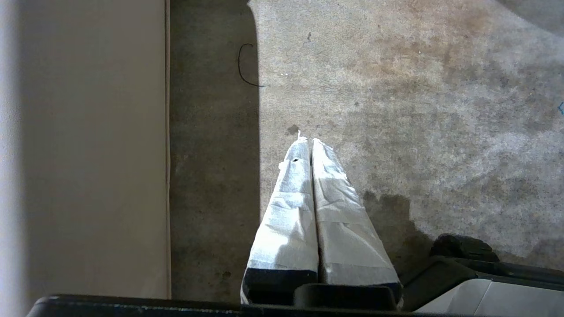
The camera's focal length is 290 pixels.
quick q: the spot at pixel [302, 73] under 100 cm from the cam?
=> yep
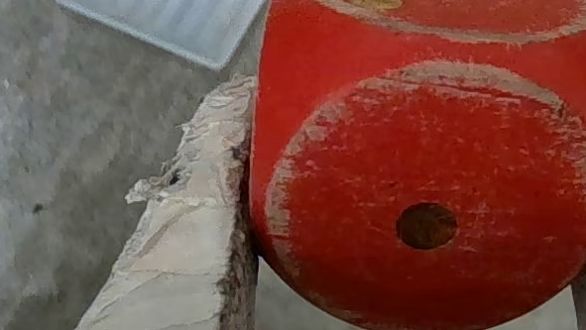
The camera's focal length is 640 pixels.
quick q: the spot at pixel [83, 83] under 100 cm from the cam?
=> yep
